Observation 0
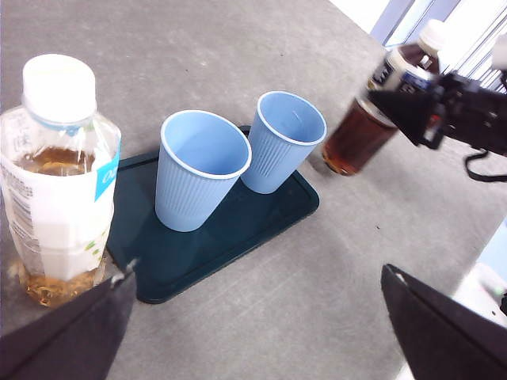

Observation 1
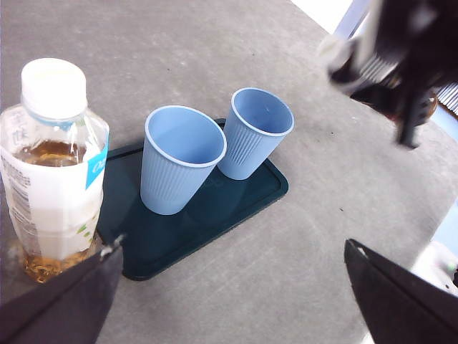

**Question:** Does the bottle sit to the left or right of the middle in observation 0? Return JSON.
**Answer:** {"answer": "right"}

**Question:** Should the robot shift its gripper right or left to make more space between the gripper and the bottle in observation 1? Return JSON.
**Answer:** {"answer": "right"}

